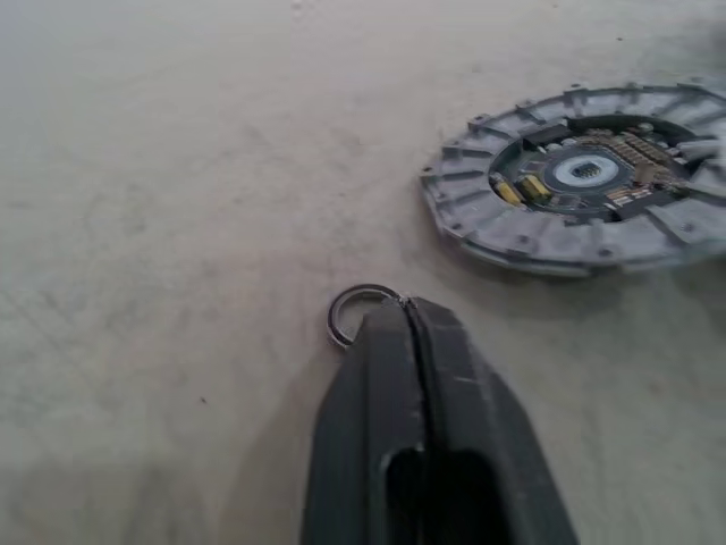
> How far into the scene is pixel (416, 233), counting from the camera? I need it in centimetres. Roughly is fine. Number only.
13
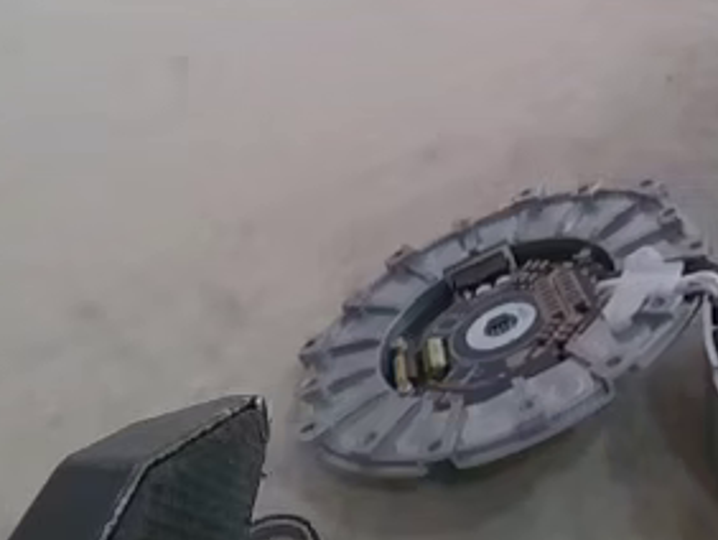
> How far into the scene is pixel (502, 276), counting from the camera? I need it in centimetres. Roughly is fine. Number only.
22
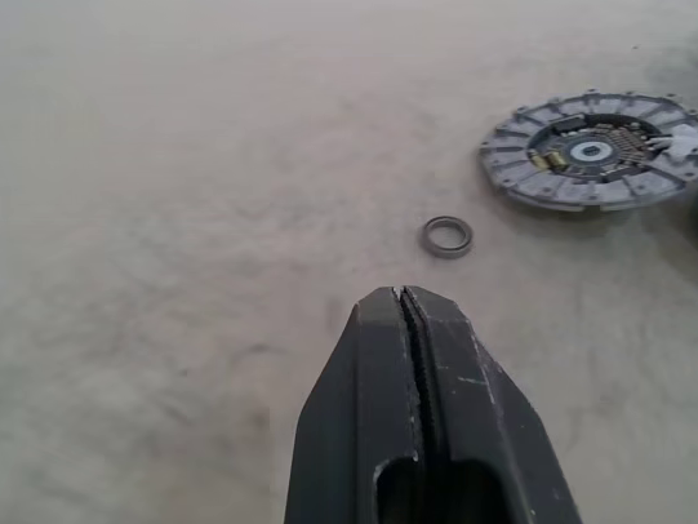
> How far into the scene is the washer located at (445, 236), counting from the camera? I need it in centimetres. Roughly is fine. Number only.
19
